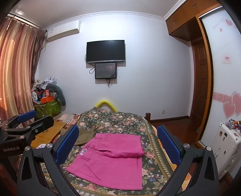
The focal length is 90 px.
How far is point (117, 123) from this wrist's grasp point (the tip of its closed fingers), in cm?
75.0

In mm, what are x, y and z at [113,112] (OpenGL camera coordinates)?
(-46, -151, -1083)

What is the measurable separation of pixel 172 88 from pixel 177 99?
30.5 centimetres

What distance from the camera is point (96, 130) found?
80.2 cm

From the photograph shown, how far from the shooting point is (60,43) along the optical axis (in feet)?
5.029

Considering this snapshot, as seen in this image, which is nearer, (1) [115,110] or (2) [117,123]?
(2) [117,123]

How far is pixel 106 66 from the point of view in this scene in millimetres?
1612

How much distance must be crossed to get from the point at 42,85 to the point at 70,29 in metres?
1.364

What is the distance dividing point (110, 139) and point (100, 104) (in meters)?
1.275

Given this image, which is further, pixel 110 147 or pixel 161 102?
pixel 161 102

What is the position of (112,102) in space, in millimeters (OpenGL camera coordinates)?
(-96, -39, -1839)

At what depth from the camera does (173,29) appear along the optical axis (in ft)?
4.224

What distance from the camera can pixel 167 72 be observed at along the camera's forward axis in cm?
173.0

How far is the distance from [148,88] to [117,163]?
64.22 inches

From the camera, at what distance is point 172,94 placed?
184.1 centimetres

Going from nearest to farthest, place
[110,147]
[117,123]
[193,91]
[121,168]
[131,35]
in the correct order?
[121,168] < [110,147] < [117,123] < [131,35] < [193,91]

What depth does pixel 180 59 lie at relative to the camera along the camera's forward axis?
1661 mm

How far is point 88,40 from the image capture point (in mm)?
1552

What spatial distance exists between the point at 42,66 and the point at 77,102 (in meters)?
1.325

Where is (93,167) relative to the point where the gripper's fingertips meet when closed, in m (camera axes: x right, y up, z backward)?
(-0.107, -0.262, -0.198)

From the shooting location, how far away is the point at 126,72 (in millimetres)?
1716

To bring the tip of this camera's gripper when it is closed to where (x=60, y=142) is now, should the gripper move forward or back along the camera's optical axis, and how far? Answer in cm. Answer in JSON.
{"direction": "back", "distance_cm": 5.1}

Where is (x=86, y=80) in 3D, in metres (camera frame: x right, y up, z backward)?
(-0.618, 0.382, -1.739)

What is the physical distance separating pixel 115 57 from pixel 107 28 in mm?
720

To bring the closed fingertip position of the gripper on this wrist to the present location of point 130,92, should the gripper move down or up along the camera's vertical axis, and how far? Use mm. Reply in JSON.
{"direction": "up", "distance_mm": 186}

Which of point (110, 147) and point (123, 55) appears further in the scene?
point (123, 55)

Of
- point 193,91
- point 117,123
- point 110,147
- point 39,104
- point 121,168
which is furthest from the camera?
point 193,91
